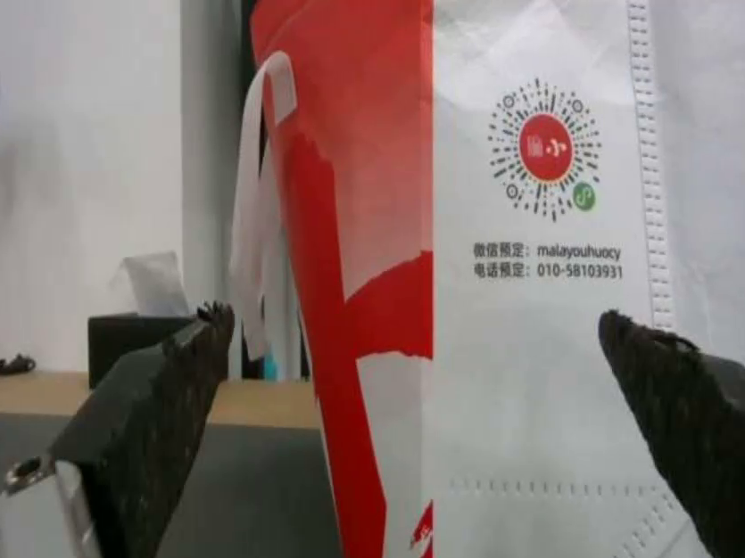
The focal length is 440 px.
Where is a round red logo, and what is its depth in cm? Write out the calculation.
Pixel: (544, 136)
Edge pixels: (520, 152), (572, 142)
Apparent span = √((572 - 520)² + (152 - 142)²) = 53 px
Actual span ≈ 2.2 cm
Depth = focal length × actual span / apparent span = 440 × 2.2 / 53 = 18.3 cm
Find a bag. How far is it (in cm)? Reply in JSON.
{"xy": [464, 157], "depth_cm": 17.9}
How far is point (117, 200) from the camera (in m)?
0.865
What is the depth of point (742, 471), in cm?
7.6
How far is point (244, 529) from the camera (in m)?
0.359
